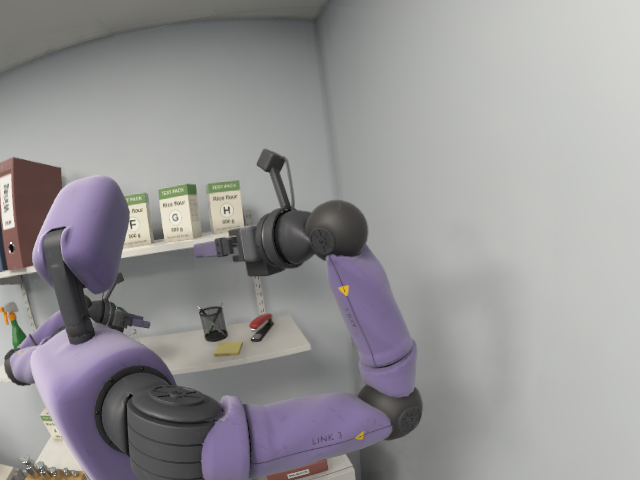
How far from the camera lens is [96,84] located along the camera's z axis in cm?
79.9

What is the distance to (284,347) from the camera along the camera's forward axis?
0.832m

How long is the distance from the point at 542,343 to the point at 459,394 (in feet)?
0.941

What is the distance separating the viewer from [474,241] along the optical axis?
20.25 inches

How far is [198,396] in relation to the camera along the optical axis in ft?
0.754

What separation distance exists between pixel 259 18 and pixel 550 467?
1624 mm

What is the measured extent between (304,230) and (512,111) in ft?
1.266

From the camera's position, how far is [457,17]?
41.3 cm

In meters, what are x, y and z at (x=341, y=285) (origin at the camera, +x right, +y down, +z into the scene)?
(0.021, 0.044, 0.284)

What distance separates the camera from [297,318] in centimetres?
113.5

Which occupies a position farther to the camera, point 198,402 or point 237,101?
point 237,101

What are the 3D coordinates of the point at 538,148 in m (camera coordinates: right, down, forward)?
(0.326, -0.137, 0.346)

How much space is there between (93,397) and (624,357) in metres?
0.632

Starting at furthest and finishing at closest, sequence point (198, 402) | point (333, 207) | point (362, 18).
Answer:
1. point (362, 18)
2. point (333, 207)
3. point (198, 402)

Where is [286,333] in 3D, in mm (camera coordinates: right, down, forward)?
(-109, 304, 931)

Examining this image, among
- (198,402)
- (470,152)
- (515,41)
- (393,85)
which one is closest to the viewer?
(198,402)

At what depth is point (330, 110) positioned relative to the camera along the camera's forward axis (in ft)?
3.527

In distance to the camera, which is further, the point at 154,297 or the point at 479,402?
the point at 154,297

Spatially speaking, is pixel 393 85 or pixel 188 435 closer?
pixel 188 435

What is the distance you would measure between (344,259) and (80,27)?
4.232ft

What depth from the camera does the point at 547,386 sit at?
1.159 ft

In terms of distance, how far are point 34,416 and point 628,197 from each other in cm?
203.5

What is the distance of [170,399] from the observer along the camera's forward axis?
0.208 m
